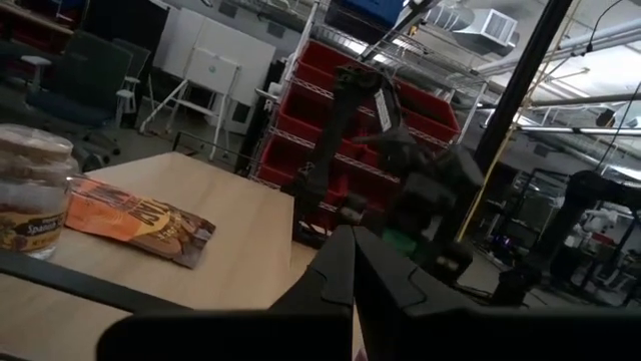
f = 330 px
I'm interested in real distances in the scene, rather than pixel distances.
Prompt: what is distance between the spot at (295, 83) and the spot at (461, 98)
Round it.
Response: 260 cm

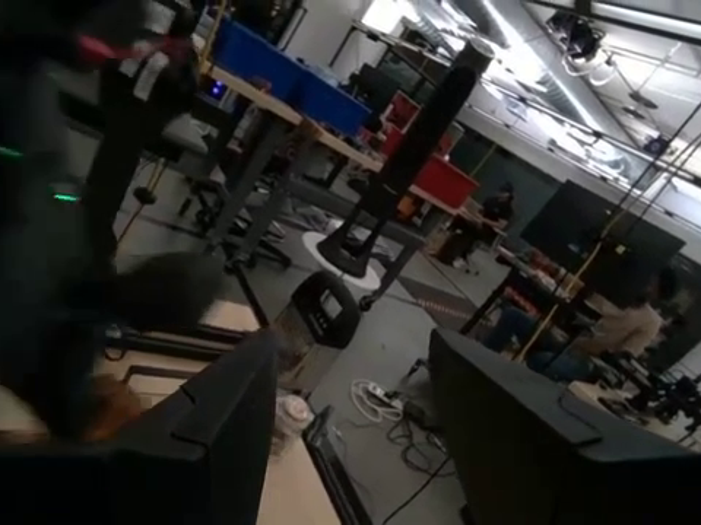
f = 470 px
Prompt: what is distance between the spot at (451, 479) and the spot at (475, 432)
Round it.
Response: 256 cm

